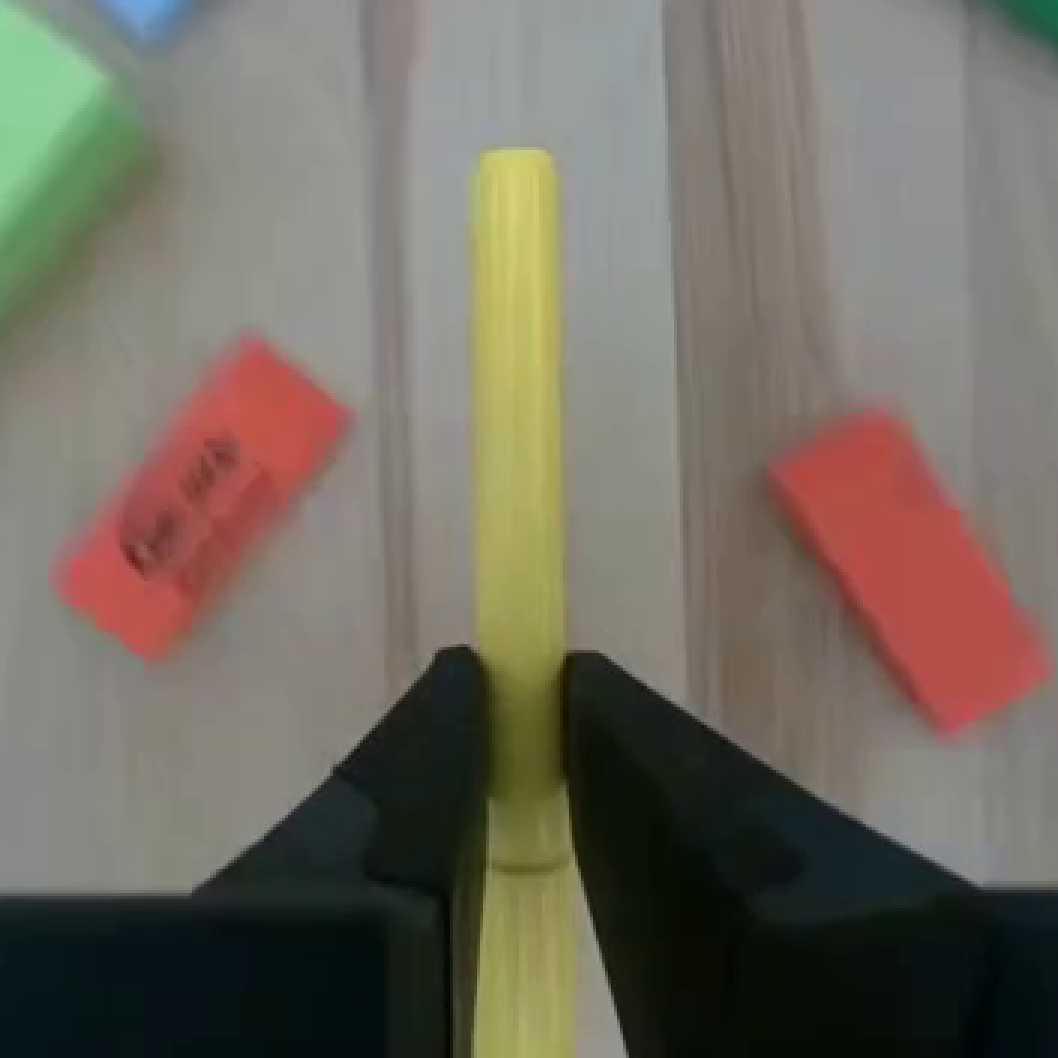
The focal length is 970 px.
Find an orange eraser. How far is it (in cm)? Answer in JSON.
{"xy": [888, 534], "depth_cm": 14.5}
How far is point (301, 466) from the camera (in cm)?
14.7
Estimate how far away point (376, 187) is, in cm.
15.0
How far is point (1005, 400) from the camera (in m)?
0.150
